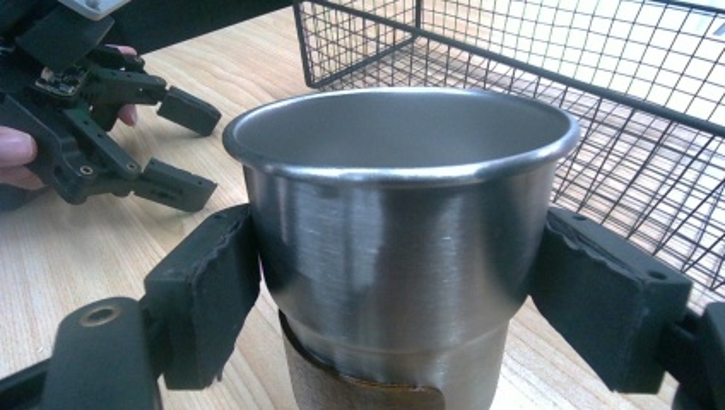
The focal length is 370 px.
Range to the spot at pixel 229,195, in cm? Return JSON.
Answer: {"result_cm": 24.7}
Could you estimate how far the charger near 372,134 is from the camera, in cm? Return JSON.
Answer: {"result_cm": null}
Locate a shiny steel cup and estimate the distance from the camera (cm). Return JSON.
Answer: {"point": [402, 224], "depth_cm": 5.8}
How far away from the viewer does the spot at pixel 616,219 sit, in cm? Return JSON.
Answer: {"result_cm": 20.5}
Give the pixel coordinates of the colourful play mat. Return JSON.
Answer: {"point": null}
